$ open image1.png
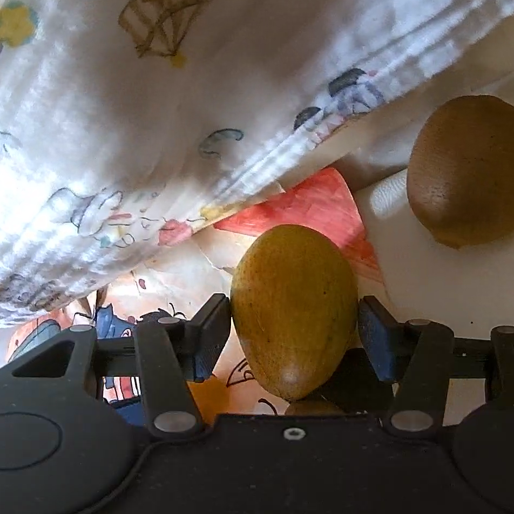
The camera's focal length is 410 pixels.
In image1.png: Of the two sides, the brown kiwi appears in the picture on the right.
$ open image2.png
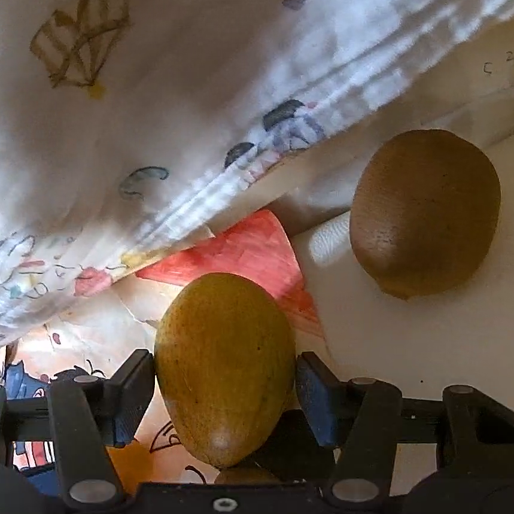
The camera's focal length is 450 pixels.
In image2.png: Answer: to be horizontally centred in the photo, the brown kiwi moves left.
